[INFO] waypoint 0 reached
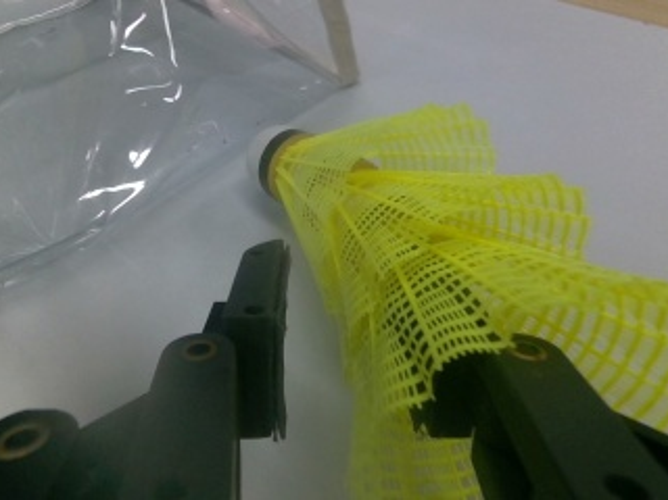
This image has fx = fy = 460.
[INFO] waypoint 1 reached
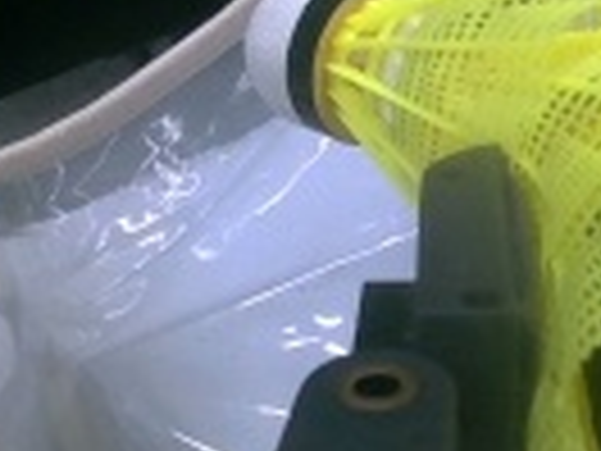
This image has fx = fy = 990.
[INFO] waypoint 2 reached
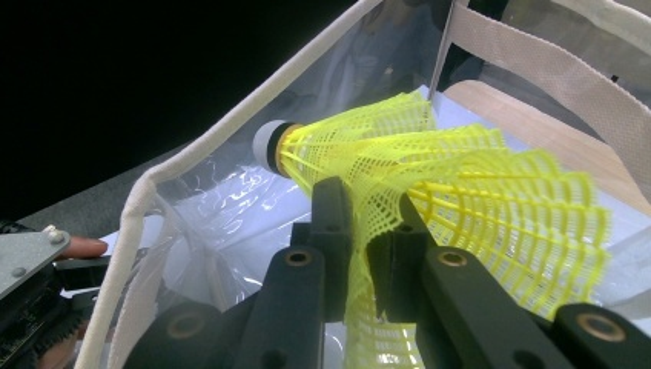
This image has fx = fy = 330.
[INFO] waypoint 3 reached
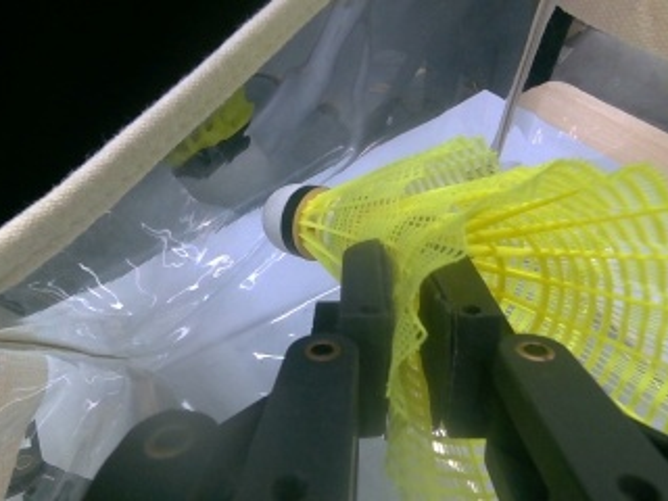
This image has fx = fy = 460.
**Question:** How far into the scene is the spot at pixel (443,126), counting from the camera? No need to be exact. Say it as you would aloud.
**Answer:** three hundred eighty-eight millimetres

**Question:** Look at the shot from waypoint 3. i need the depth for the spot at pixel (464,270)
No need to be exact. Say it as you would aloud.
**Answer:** ninety millimetres

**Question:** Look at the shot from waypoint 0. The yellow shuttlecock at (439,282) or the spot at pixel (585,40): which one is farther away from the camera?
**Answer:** the spot at pixel (585,40)

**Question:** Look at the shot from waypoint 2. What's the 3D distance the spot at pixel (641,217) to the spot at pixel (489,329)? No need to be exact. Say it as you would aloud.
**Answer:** three hundred sixty-five millimetres

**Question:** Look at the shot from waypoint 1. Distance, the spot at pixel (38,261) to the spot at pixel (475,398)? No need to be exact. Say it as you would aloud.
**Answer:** three hundred seventy-eight millimetres

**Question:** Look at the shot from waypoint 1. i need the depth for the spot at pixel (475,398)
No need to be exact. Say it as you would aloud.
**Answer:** eighty-two millimetres

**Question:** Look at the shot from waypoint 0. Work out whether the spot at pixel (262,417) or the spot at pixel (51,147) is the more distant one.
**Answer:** the spot at pixel (51,147)

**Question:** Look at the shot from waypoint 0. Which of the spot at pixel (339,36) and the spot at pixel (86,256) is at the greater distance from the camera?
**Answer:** the spot at pixel (339,36)

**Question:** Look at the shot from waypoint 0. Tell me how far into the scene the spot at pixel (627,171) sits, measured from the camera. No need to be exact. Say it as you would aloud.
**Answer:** one hundred eighty-one millimetres

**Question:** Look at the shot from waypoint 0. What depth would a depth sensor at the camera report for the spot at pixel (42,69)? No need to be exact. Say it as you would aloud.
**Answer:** two hundred thirty-two millimetres

